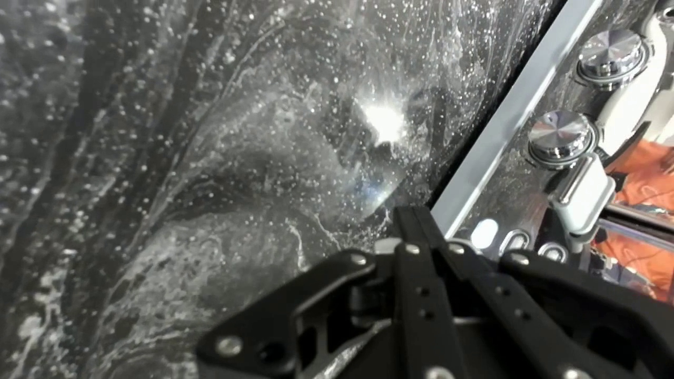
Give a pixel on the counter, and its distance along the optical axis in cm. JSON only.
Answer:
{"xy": [253, 173], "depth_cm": 16.7}

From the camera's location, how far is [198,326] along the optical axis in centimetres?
17.2

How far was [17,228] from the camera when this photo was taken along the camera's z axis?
0.405ft

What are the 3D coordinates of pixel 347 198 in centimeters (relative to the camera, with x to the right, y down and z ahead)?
(0.4, 0.5, 20.3)

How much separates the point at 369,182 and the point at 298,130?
55 mm

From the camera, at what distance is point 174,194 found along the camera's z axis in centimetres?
14.9

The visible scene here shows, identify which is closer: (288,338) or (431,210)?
(288,338)

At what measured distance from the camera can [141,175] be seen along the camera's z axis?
14.1 centimetres

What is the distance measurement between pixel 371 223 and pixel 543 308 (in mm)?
116

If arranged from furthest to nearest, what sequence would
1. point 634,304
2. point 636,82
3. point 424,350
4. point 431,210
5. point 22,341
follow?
point 636,82, point 431,210, point 22,341, point 634,304, point 424,350

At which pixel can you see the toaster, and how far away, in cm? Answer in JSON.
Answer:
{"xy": [519, 191], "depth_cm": 21.5}

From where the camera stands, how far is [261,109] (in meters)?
0.161

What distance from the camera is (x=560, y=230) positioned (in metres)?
0.188

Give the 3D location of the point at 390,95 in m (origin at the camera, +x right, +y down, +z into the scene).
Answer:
(0.027, -0.049, 0.200)

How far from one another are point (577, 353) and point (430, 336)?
0.027 metres

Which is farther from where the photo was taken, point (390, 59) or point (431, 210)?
point (431, 210)

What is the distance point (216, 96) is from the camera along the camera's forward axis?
0.148m

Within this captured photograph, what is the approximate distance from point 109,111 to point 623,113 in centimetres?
35.7

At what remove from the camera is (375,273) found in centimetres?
12.1
